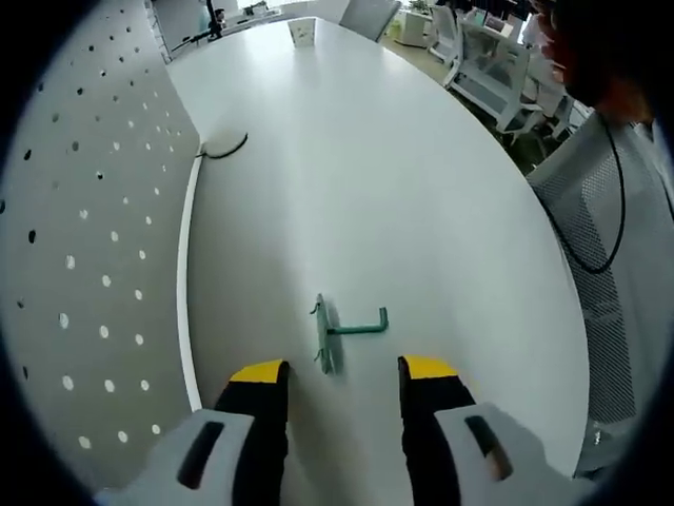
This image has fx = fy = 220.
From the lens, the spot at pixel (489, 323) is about 12.7 cm away.
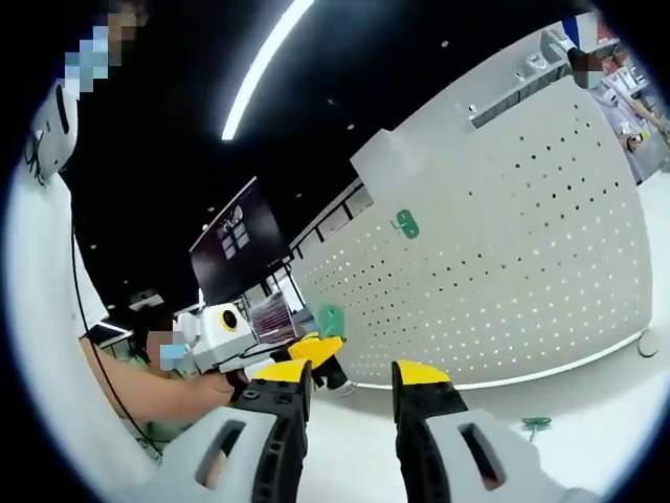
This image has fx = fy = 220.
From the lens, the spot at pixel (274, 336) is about 86.2 cm away.
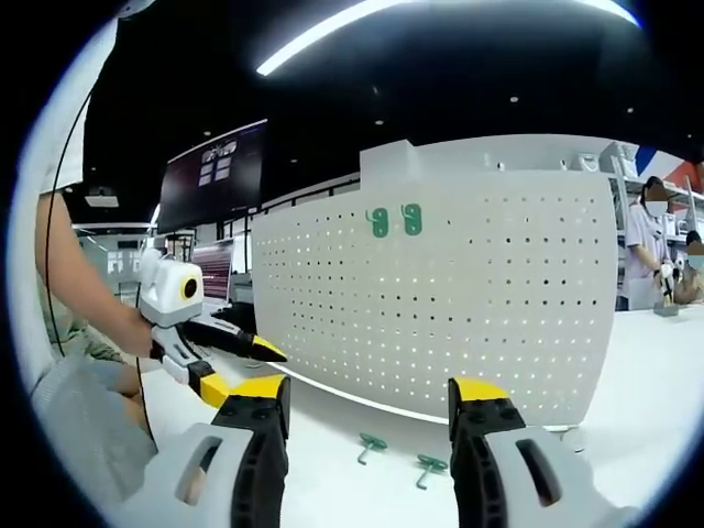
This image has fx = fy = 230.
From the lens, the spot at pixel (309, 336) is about 44.0 cm away.
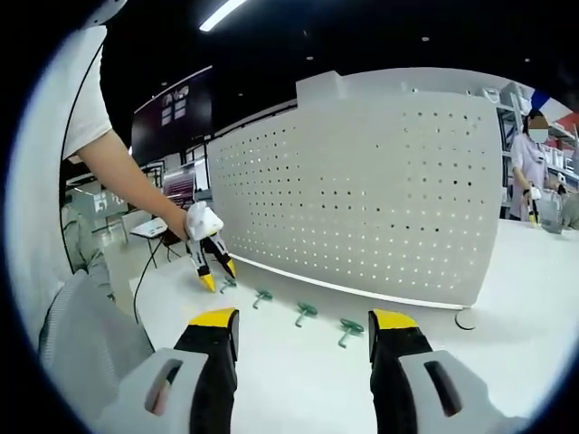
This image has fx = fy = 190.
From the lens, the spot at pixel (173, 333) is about 25.6 cm away.
